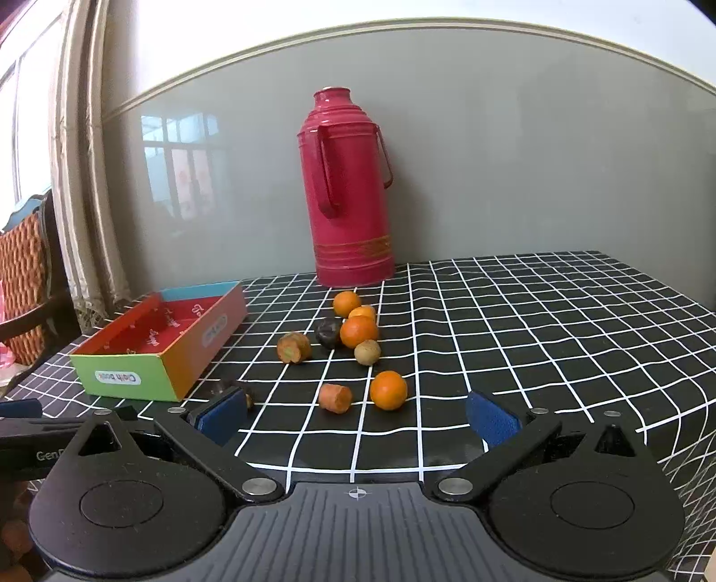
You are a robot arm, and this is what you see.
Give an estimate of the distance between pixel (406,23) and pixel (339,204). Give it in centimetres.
46
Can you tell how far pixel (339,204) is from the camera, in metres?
0.53
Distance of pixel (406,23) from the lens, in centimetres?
52
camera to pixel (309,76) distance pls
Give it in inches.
23
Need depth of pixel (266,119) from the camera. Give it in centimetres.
63
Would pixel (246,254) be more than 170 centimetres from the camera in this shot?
no
